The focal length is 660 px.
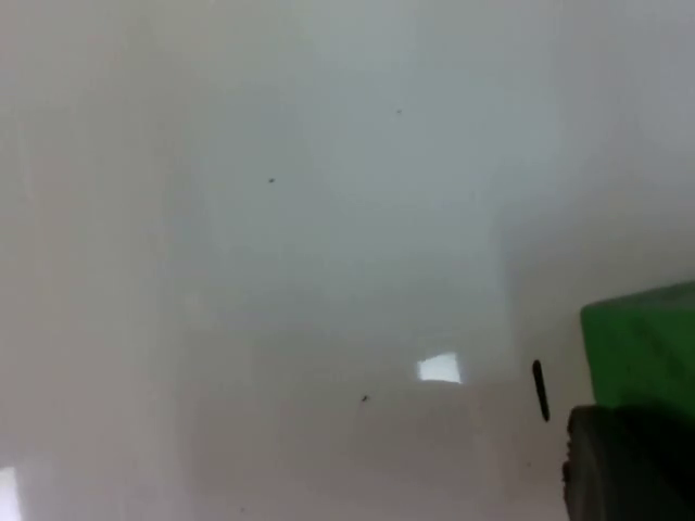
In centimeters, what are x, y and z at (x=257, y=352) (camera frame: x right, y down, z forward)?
(-1.8, 1.5, 12.5)

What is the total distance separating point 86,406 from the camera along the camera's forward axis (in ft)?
0.387

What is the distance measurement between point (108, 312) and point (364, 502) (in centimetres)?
5.9

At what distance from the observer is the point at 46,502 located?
11.6 cm

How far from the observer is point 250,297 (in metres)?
0.125

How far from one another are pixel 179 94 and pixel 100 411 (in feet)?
0.194

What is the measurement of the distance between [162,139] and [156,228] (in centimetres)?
1.6

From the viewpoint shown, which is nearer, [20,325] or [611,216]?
[20,325]

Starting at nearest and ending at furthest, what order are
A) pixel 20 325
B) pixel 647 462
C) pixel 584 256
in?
pixel 647 462 → pixel 20 325 → pixel 584 256

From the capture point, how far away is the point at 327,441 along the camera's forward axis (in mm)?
127

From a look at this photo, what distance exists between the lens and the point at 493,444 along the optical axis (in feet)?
0.440

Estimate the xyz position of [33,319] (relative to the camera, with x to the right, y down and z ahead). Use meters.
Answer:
(-0.055, 0.008, 0.117)

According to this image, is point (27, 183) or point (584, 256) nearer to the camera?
point (27, 183)

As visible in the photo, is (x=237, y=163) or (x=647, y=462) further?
(x=237, y=163)

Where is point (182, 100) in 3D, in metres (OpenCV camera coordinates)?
(-0.031, -0.032, 0.124)

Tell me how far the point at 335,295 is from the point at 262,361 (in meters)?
0.019

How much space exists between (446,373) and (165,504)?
58 millimetres

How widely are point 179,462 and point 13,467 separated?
0.090 feet

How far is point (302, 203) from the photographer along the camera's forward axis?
128 mm

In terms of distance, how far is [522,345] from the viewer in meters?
0.136

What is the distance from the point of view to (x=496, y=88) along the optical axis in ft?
0.452

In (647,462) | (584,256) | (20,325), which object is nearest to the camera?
(647,462)

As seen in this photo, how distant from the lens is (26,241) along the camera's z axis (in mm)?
117
